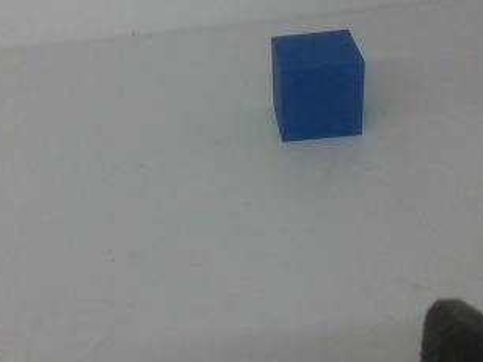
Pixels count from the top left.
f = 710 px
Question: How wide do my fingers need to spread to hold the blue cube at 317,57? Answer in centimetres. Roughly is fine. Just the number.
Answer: 5

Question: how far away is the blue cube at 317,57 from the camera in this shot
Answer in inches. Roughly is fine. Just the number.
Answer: 17

